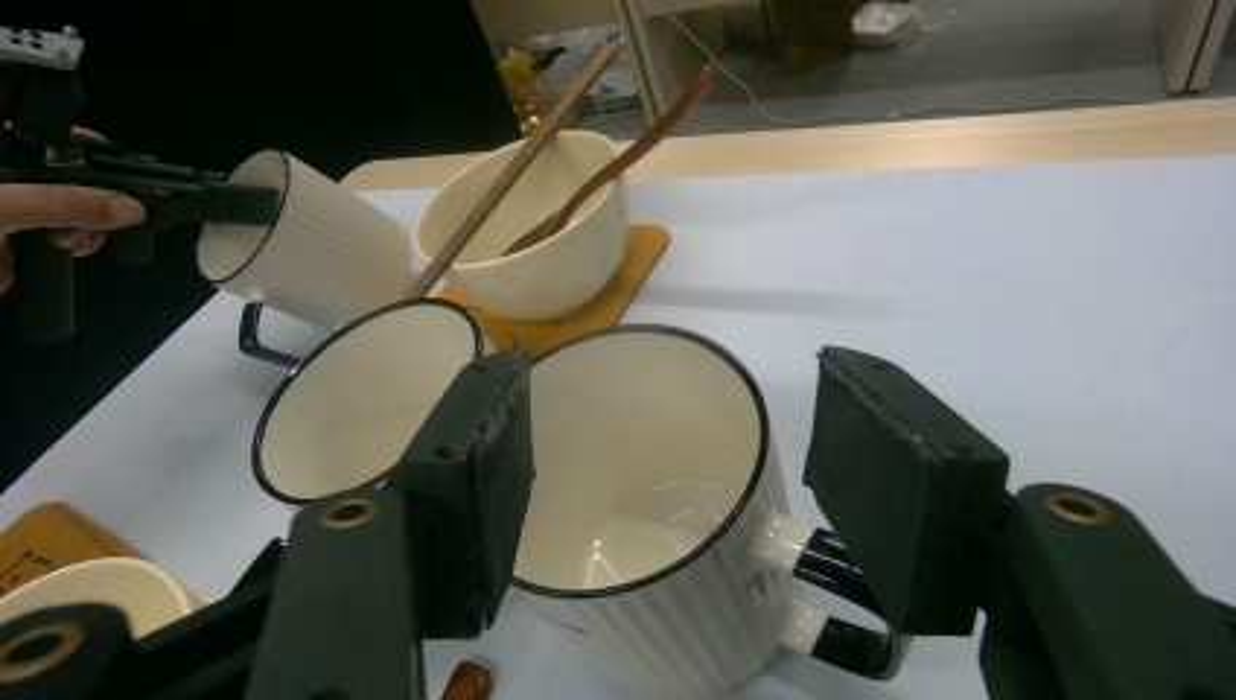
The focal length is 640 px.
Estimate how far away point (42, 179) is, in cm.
31.0
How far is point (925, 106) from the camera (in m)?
1.568
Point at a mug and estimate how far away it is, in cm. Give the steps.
Position in the image: (319, 266)
Edges: (224, 288), (365, 205)
Apparent size = √((365 - 224)² + (288 - 205)²) = 164 px
Physical size ≈ 8.9 cm
Depth = focal length · physical size / apparent size = 640 · 8.9 / 164 = 34.7 cm
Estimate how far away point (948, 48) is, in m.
1.727
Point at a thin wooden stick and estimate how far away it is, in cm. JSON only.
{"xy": [601, 56], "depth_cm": 39.9}
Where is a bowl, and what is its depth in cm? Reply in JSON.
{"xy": [534, 284], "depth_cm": 31.3}
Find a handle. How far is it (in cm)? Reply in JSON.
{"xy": [800, 546], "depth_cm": 15.0}
